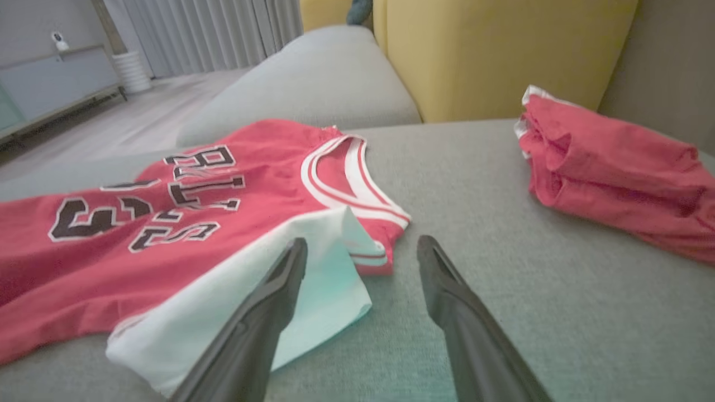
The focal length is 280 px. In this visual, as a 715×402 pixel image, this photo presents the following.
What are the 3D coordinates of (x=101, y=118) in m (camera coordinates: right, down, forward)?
(-2.101, -0.858, 2.170)

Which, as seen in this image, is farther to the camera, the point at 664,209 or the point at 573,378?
the point at 664,209

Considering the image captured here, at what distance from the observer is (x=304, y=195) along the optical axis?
239 mm

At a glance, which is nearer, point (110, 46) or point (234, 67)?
point (110, 46)

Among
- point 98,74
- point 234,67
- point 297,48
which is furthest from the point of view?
point 234,67

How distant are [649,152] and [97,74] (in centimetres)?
345.7

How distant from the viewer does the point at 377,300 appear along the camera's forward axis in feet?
0.542

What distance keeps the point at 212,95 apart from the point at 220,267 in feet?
9.045

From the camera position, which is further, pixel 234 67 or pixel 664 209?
pixel 234 67

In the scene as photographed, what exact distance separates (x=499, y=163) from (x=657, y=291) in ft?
0.520

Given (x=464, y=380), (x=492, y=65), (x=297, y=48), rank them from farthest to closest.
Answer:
(x=297, y=48), (x=492, y=65), (x=464, y=380)

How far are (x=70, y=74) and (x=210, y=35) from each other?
1.660 metres

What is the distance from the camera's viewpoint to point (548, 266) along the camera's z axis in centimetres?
17.4

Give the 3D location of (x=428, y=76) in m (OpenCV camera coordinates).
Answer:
(0.145, -0.301, 0.560)

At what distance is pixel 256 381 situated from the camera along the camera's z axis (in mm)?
65

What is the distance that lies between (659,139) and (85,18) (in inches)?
156.67

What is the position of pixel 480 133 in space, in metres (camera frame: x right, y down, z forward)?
(0.151, -0.110, 0.337)

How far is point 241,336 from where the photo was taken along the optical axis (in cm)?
6.7

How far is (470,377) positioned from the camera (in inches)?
2.46

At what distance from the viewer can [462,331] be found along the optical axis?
0.070 metres

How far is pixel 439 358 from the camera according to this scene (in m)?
0.141

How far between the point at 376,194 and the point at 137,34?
4494 mm

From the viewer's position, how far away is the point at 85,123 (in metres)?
2.108
